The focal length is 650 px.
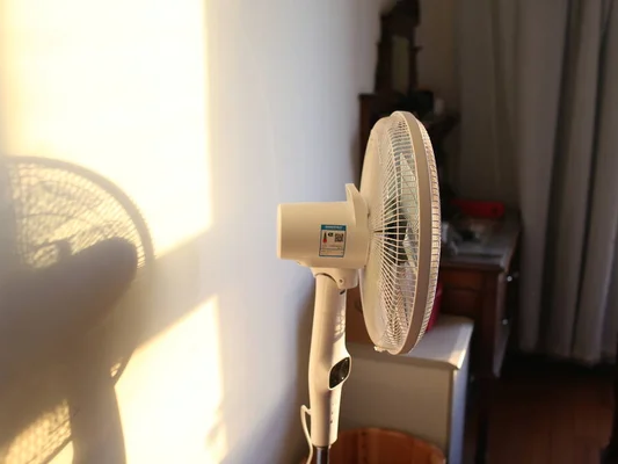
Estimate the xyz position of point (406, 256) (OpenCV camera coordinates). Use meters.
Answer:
(0.13, 0.03, 0.86)

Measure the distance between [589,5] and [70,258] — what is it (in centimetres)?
211

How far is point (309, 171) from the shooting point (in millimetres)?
1625

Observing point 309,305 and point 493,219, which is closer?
point 309,305

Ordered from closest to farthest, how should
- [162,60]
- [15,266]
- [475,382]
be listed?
[15,266]
[162,60]
[475,382]

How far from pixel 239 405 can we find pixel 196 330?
0.26m

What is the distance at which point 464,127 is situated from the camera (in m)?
2.63

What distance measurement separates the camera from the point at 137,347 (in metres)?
1.01

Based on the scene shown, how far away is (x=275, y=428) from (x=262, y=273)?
399mm

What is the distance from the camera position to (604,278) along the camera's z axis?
8.04 feet

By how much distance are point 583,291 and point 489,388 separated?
2.55 ft

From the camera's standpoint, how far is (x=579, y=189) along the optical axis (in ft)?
7.93

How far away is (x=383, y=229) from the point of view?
917mm

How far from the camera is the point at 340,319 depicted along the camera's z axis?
107cm

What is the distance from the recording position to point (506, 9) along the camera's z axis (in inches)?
94.8

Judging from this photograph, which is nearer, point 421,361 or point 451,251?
point 421,361

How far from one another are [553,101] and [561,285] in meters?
0.73

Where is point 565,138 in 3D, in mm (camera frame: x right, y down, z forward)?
(983, -358, 2463)

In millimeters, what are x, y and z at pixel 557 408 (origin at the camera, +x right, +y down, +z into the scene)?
(951, 678, 2461)

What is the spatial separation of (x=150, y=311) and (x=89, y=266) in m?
0.18

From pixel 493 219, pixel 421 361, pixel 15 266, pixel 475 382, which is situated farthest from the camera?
pixel 493 219

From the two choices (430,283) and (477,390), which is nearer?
(430,283)

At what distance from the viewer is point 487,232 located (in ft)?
7.52
